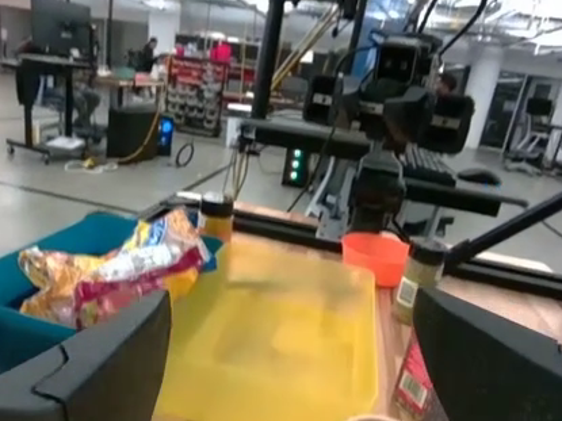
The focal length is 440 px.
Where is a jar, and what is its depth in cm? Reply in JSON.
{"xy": [421, 275], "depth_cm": 53.5}
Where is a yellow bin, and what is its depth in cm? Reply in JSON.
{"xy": [256, 363], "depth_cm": 43.9}
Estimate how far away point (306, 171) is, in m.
4.705
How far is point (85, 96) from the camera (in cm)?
458.1
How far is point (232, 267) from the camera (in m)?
0.578
